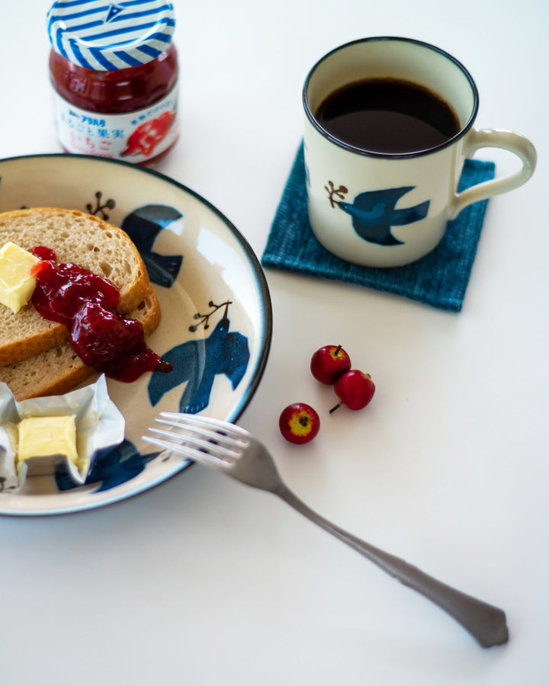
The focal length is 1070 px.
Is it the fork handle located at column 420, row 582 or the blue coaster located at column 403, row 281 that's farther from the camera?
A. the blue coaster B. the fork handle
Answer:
A. the blue coaster
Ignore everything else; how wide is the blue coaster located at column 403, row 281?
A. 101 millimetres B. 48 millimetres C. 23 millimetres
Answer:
A. 101 millimetres
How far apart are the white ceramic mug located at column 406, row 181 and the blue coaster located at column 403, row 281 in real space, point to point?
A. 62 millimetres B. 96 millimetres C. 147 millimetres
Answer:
A. 62 millimetres
